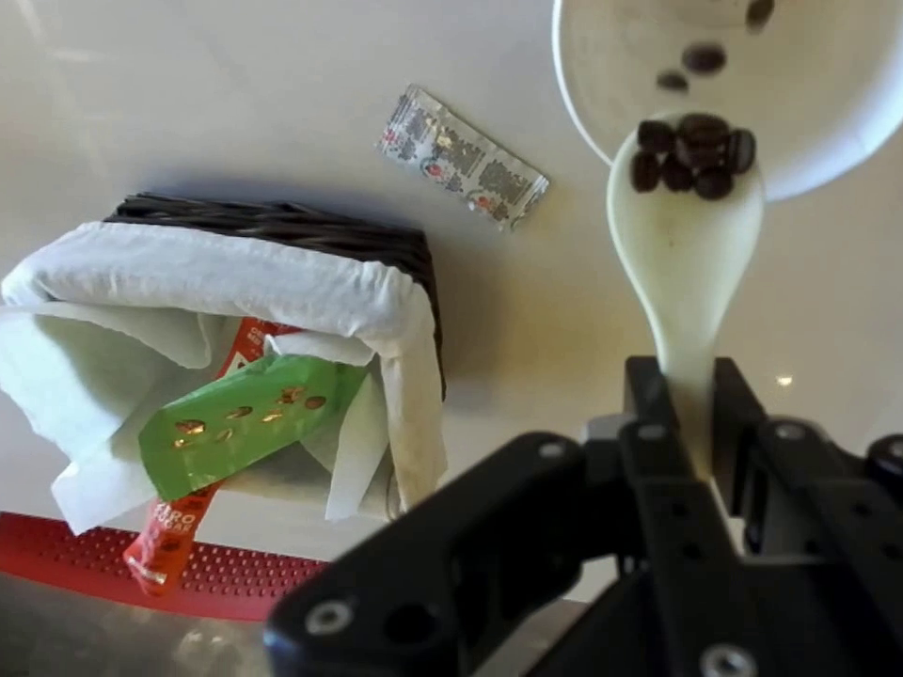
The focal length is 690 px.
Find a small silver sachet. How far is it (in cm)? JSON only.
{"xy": [464, 158], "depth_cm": 31.4}
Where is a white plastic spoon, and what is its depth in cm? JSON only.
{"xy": [685, 250], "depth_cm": 15.6}
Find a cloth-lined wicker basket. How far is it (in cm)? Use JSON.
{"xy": [407, 307], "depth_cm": 29.2}
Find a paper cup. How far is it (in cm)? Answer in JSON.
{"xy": [873, 118], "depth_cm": 17.5}
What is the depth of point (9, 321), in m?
0.277
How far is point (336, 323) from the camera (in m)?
0.277
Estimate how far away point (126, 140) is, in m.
0.339
